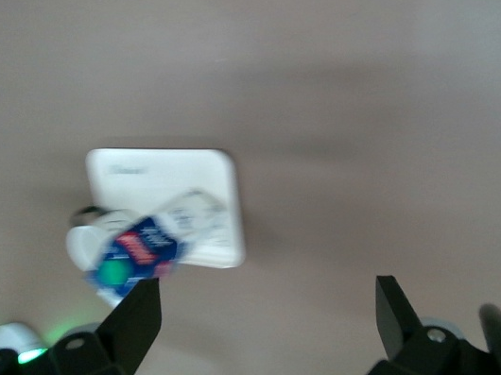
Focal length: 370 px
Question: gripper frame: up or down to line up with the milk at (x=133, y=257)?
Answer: Down

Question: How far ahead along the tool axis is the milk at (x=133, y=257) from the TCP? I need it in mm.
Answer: About 313 millimeters

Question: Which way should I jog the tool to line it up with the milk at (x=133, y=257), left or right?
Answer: Left

